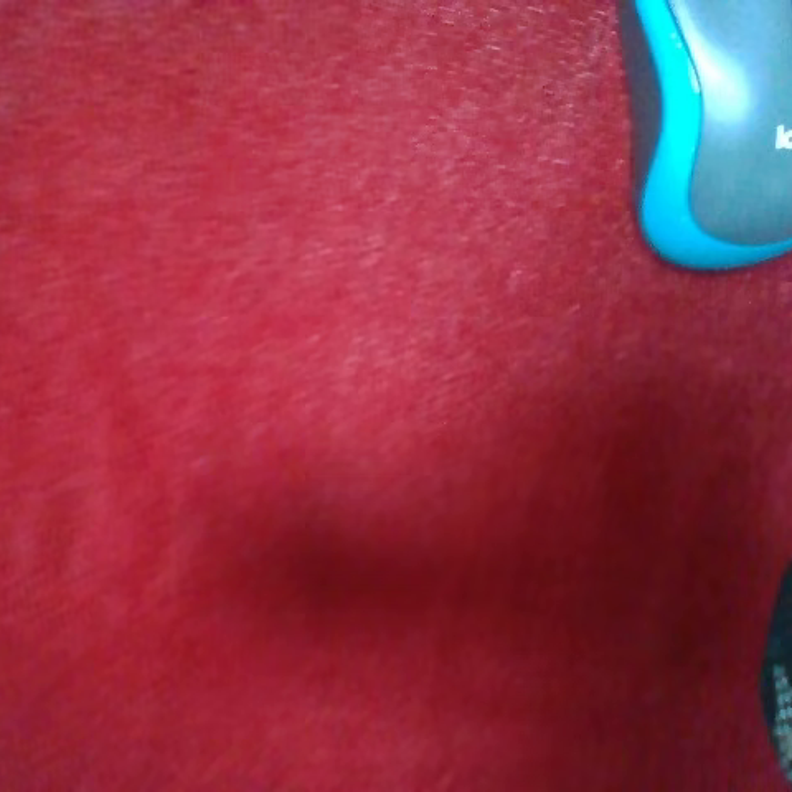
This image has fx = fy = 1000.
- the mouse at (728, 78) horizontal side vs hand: Right
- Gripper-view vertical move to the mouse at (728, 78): Up
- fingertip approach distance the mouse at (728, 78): 12.7 cm
